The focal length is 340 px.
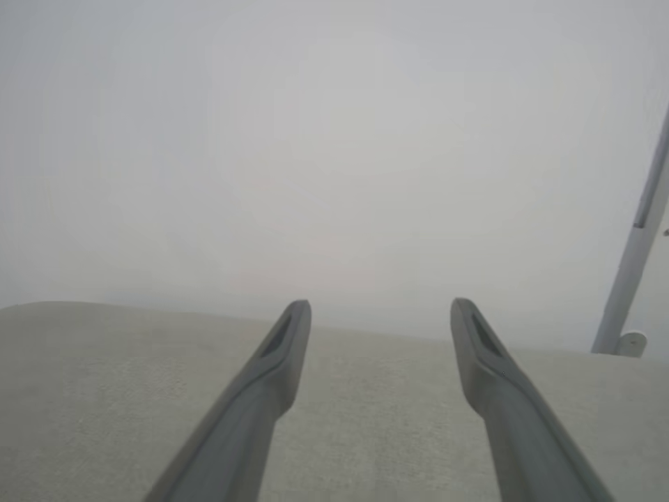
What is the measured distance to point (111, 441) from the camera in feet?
0.998

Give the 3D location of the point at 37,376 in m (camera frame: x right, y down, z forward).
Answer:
(-0.319, 0.136, 0.394)

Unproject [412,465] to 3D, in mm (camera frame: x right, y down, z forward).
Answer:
(57, 158, 247)

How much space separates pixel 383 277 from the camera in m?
0.541

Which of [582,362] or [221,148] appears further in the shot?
[221,148]

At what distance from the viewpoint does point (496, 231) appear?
467mm

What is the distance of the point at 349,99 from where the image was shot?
445mm

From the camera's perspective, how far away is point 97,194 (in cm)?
61.0

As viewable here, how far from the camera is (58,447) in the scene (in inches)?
11.99

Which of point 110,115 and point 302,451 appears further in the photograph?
point 110,115

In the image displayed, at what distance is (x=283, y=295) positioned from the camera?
59.7 centimetres

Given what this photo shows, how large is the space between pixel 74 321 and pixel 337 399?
1.346ft

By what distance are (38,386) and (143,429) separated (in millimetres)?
159

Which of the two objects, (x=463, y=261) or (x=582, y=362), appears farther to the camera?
(x=463, y=261)

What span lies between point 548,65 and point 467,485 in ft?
1.445

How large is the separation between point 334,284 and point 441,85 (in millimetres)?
330

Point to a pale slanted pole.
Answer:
(660, 182)

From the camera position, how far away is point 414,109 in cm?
42.9
